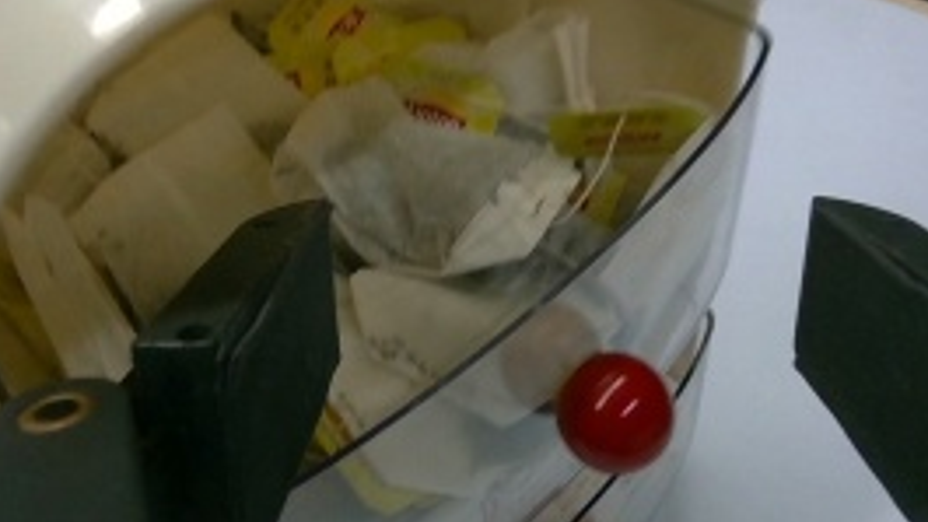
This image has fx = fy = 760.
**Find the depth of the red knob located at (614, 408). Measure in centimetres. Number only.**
10.2

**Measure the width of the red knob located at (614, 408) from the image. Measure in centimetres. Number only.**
1.6

